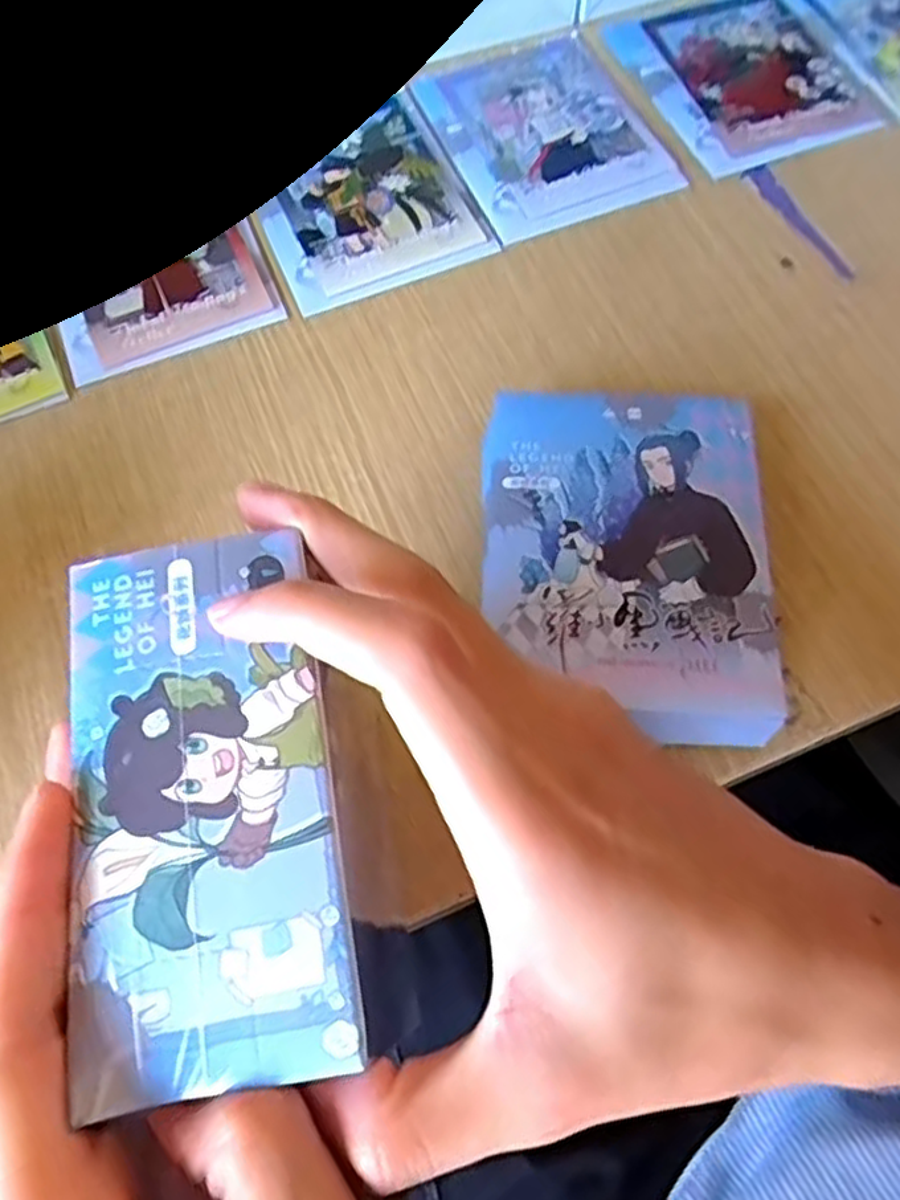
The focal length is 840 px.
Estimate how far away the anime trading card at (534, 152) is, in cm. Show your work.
Edges: (412, 83), (687, 184)
Actual span ≈ 16.2 cm
Span in pixels = sqrt((687 - 412)^2 + (184 - 83)^2) = 293 px
Distance from the camera = focal length * actual span / span in pixels = 840 * 16.2 / 293 = 46.4 cm
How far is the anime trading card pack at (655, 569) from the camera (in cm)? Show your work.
Edges: (663, 396), (663, 745)
Actual span ≈ 14.2 cm
Span in pixels = 745 - 396 = 349 px
Distance from the camera = focal length * actual span / span in pixels = 840 * 14.2 / 349 = 34.2 cm
